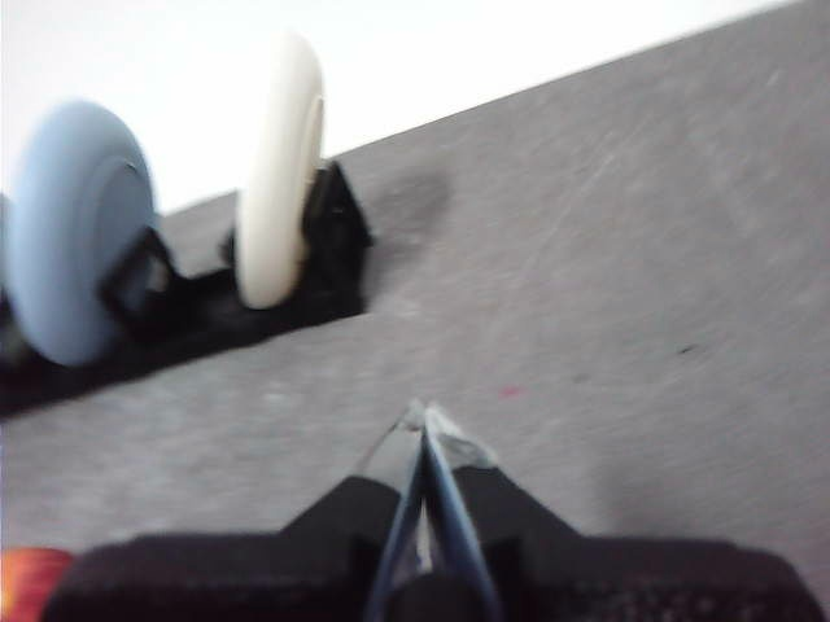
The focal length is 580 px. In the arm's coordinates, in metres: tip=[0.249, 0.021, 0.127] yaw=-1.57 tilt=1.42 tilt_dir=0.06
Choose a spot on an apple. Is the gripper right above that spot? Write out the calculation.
Apple: at (27, 575)
Where the gripper would land: below the image
Gap right in the image ≈ -0.184 m
Gap up in the image ≈ 0.040 m
Image right, in the arm's axes = (cos(yaw), sin(yaw)) = (cos(-1.57), sin(-1.57)) = (0.001, -1.000)
Image up, in the arm's axes = (-sin(yaw), cos(yaw)) = (1.000, 0.001)
Move = gap right · image right + gap up · image up = -0.184 · (0.001, -1.000) + 0.040 · (1.000, 0.001) = (0.040, 0.184) m
Target = tip + move = (0.249, 0.021) + (0.040, 0.184) = (0.289, 0.205) m
Length of the move = √(0.040² + 0.184²) = 0.188 m
Lined up (within 0.02 m)? 0.188 ≥ 0.02, so no
